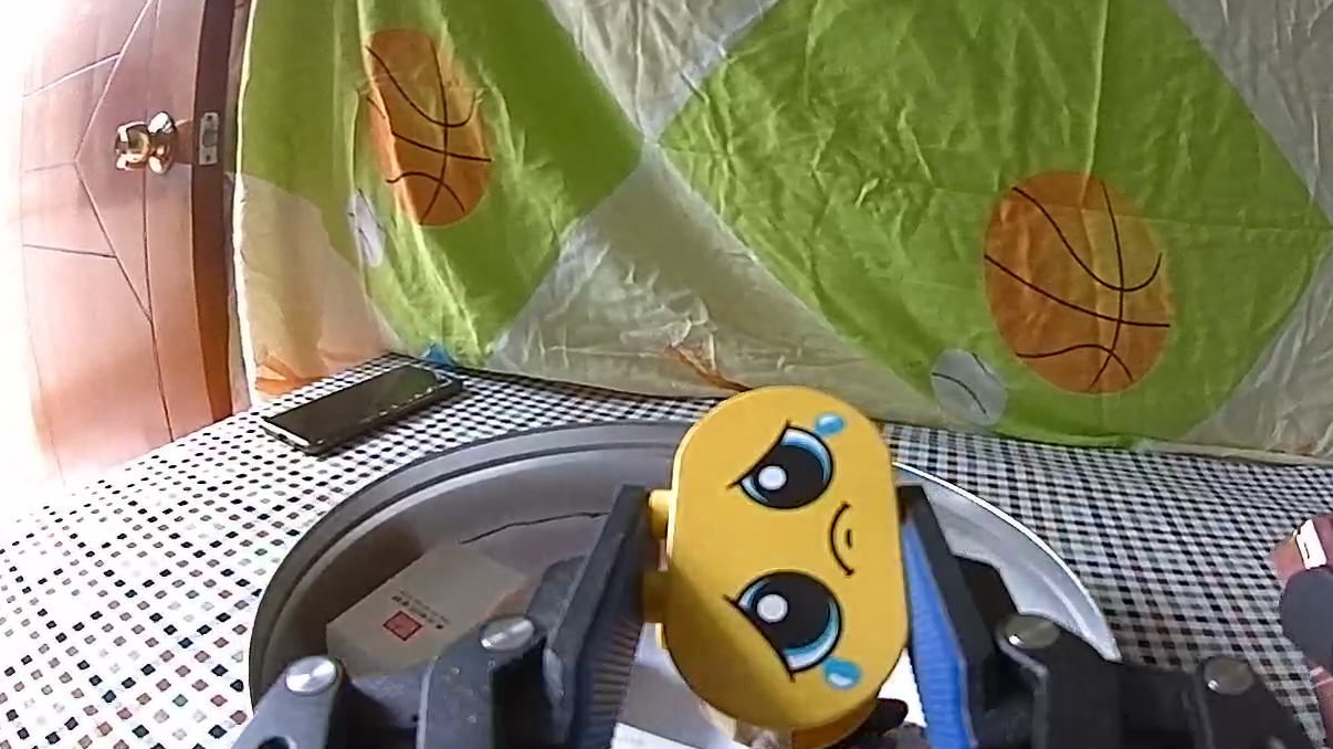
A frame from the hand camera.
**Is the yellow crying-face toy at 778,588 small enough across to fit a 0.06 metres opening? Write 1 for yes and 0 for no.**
1

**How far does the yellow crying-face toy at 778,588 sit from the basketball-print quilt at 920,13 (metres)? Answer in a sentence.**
The distance of the basketball-print quilt at 920,13 from the yellow crying-face toy at 778,588 is about 0.413 metres.

